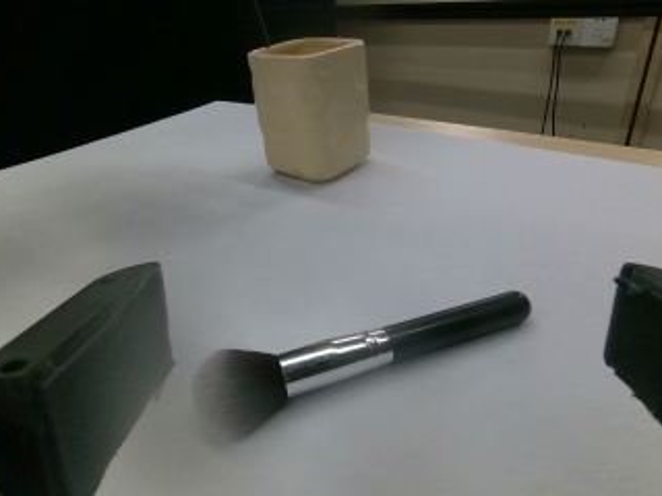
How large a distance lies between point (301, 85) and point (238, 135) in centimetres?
21.9

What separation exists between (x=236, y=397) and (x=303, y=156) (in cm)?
24.9

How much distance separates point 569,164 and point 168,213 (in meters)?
0.347

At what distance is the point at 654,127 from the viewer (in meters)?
1.249

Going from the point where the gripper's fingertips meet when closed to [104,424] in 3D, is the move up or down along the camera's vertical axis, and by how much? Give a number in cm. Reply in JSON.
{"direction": "down", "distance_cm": 1.8}

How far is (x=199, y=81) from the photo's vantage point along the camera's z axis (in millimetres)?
937

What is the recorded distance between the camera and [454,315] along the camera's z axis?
215 mm

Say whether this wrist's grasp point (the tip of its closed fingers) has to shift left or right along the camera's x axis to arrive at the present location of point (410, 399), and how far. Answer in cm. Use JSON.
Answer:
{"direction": "right", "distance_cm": 2.2}

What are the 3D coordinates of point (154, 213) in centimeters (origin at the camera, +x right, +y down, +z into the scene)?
(-14.9, -2.9, 38.2)

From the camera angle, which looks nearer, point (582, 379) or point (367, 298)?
point (582, 379)

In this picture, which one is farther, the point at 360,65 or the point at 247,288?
the point at 360,65

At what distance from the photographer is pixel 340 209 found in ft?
1.160

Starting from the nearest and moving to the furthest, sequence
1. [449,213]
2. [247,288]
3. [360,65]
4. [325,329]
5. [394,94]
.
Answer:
1. [325,329]
2. [247,288]
3. [449,213]
4. [360,65]
5. [394,94]

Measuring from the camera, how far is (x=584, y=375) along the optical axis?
194 mm

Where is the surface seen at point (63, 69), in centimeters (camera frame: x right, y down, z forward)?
(-44.2, -29.6, 74.9)

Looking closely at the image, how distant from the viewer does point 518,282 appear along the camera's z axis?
10.00 inches

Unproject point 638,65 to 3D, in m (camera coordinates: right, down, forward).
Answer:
(0.844, -0.503, 1.199)

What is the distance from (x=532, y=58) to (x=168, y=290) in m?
1.408

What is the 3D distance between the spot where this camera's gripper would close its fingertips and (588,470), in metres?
0.119

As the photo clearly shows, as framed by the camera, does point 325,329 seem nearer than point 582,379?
No

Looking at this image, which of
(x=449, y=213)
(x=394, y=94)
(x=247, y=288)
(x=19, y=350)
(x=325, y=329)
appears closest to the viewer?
(x=19, y=350)

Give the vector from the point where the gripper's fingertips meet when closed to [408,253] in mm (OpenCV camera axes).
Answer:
(38, -5, 180)

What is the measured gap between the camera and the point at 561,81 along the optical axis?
1317mm

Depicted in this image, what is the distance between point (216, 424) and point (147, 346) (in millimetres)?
130

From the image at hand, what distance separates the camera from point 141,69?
33.21 inches

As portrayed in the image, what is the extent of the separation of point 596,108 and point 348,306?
1.380 meters

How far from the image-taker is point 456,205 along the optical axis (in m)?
0.341
